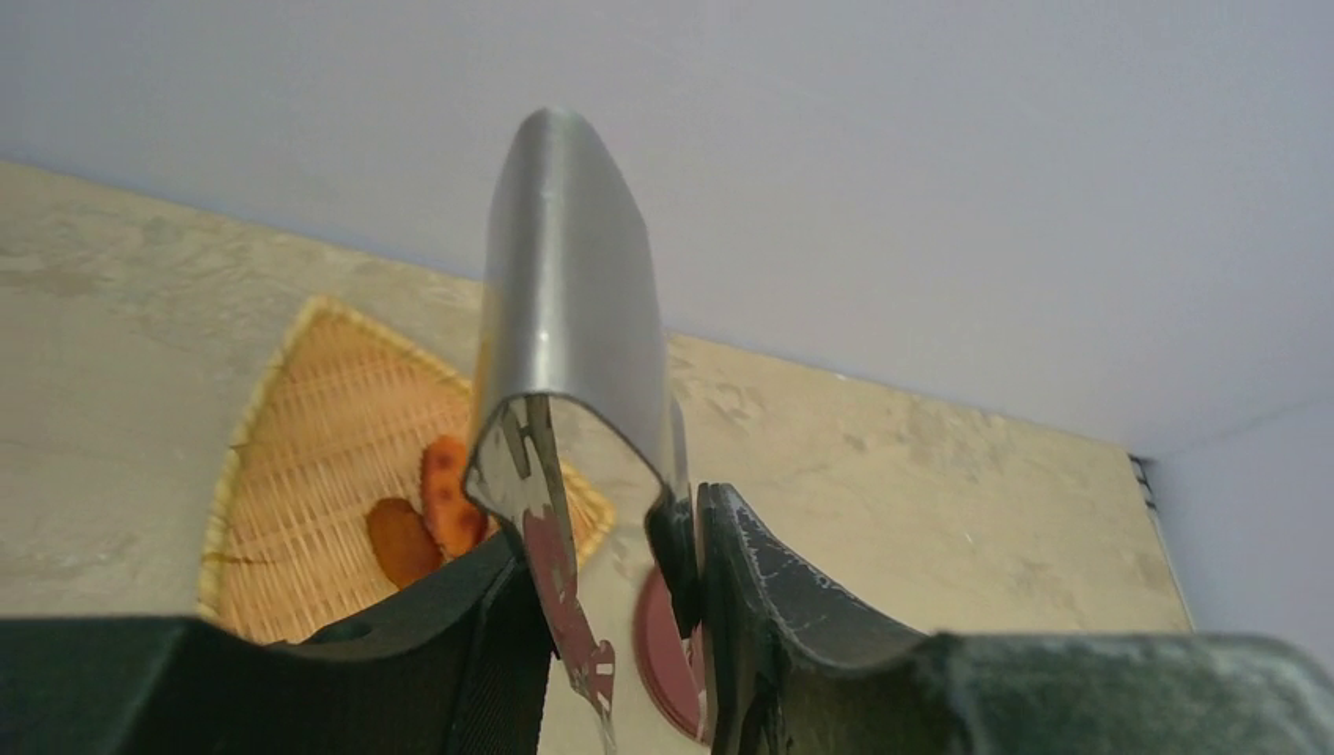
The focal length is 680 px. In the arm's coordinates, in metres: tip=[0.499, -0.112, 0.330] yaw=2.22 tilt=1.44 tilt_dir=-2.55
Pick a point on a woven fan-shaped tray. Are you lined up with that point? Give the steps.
Woven fan-shaped tray: pixel (359, 397)
Where the gripper would land, going straight down: (447, 698)
Error right in the image ≈ -0.085 m
Error up in the image ≈ 0.160 m
Image right, in the arm's axes = (cos(yaw), sin(yaw)) = (cos(2.22), sin(2.22)) = (-0.605, 0.797)
Image up, in the arm's axes = (-sin(yaw), cos(yaw)) = (-0.797, -0.605)
Move = error right × image right + error up × image up = -0.085 × (-0.605, 0.797) + 0.160 × (-0.797, -0.605) = (-0.076, -0.165) m
New position = tip + move = (0.499, -0.112) + (-0.076, -0.165) = (0.423, -0.277) m
Length of the move = √((-0.076)² + (-0.165)²) = 0.182 m
Lined up (within 0.02 m)? 0.182 ≥ 0.02, so no
